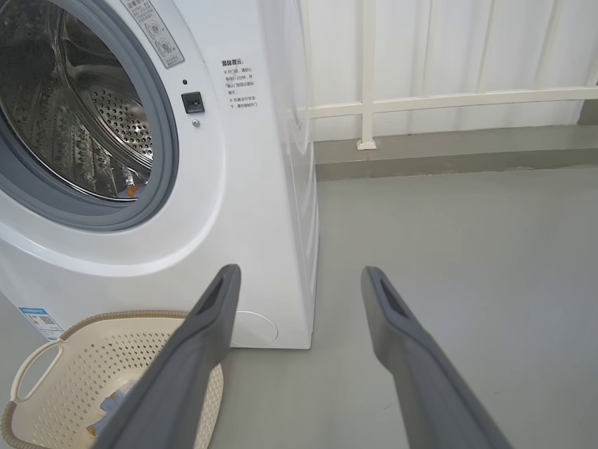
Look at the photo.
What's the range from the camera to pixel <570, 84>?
41.7 inches
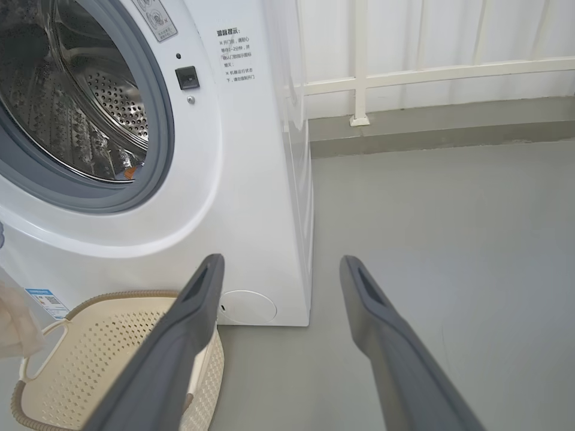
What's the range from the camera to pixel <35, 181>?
16.6 inches
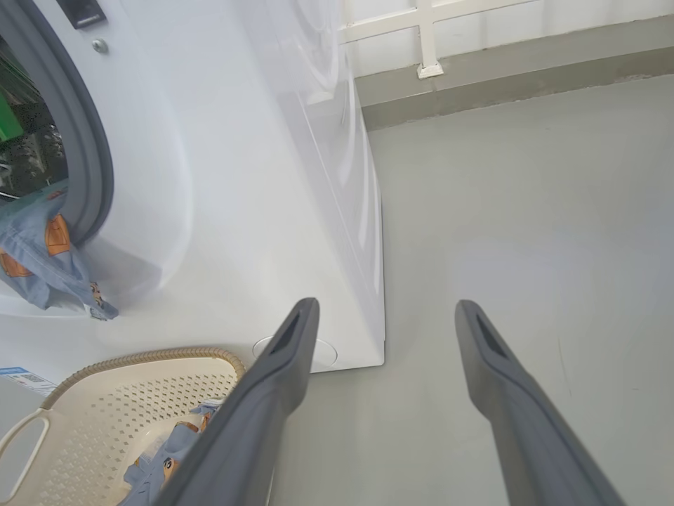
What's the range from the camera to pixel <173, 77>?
8.4 inches
